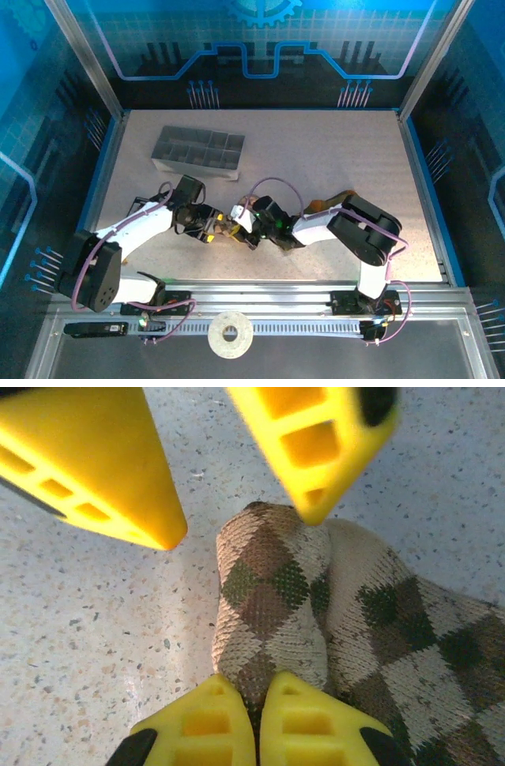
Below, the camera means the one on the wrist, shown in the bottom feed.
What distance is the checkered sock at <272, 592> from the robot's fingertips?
Approx. 31 millimeters

